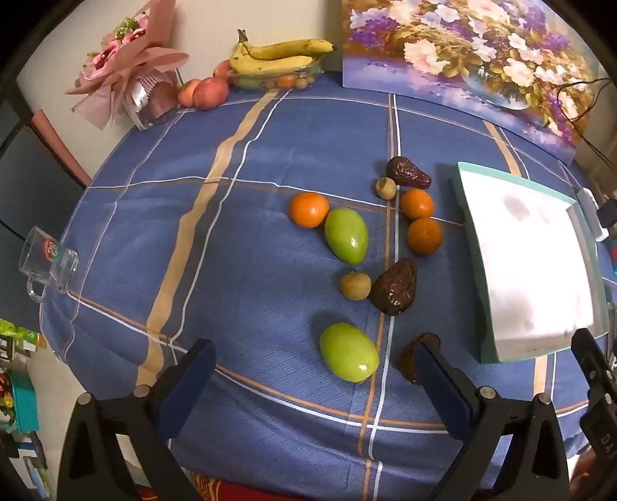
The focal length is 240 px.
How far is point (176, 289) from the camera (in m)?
0.218
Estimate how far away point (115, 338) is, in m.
0.201
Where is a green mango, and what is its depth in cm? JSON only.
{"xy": [346, 227], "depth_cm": 19.7}
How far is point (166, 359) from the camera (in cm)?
19.1
